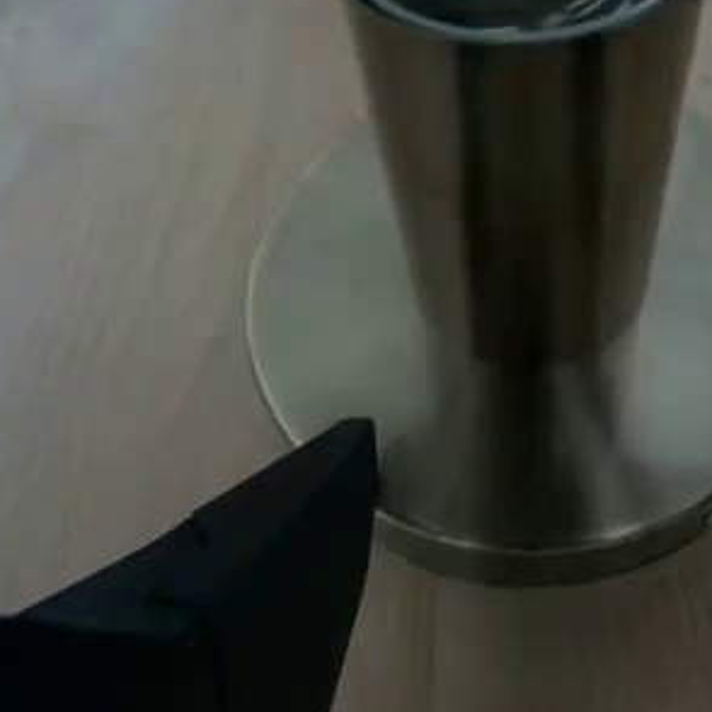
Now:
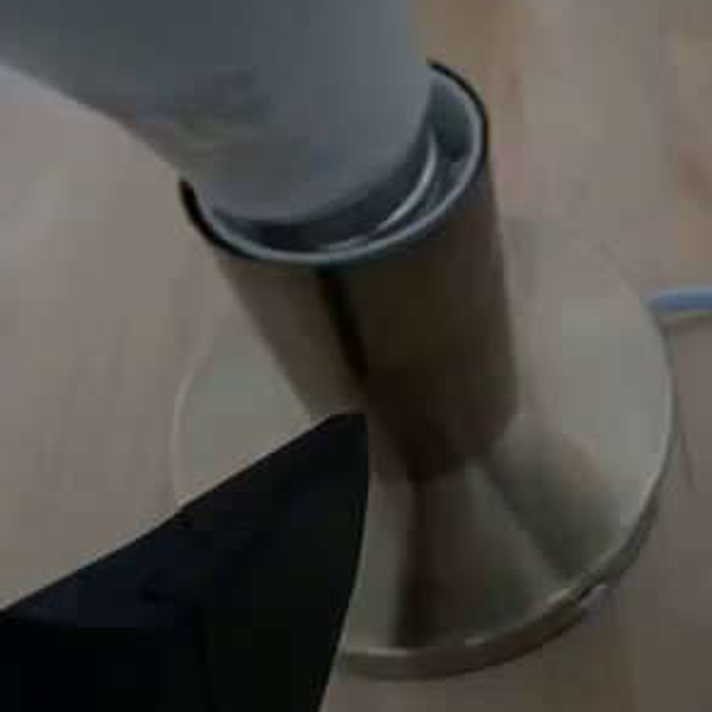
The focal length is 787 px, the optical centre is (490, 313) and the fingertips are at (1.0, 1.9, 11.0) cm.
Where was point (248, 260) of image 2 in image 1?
[384, 16]
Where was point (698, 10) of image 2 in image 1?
out of view
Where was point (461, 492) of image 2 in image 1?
[552, 390]
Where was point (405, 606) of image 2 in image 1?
[473, 499]
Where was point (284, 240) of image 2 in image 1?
[428, 5]
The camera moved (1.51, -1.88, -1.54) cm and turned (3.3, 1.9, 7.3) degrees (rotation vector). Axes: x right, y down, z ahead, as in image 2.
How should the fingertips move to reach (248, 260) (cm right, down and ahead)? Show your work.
Match in image 1: (384, 16)
Lens distortion: small
With the camera's turn undone = (384, 16) rotated by (-3.3, -1.9, -7.3) degrees = (326, 82)
Shift in y = 82 - 260 = -178 px
Pixels from centre = 82 - 313 = -231 px
Depth = (focal length × move down - pixels from centre × move ahead) / shift = (787 × (-1.88) - (-231) × (-1.54)) / (-178) = (-1479.56 - 355.74) / (-178) = -1835.3 / (-178) = 10.3 cm
Right of the camera = (x - centre x) × depth / focal length = (248 - 490) × 10.3 / 787 = -3.2 cm
Down from the camera = (y - centre y) × depth / focal length = (260 - 313) × 10.3 / 787 = -0.7 cm
Offset = (right, down, depth) - fingertips = (-3.2, -0.7, 10.3) - (1.0, 1.9, 11.0) = (-4.2, -2.6, -0.7) cm
Between the fingers? no
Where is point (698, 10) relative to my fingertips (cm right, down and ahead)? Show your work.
Match in image 1: out of view, so can't triangulate
Estimated depth ≈ 24.7 cm
Right of the camera = (x - centre x) × depth / focal length = (698 - 490) × 24.7 / 787 = 6.5 cm
Down from the camera = (y - centre y) × depth / focal length = (10 - 313) × 24.7 / 787 = -9.5 cm
Offset = (right, down, depth) - fingertips = (6.5, -9.5, 24.7) - (1.0, 1.9, 11.0) = (5.5, -11.4, 13.7) cm
Between the fingers? no
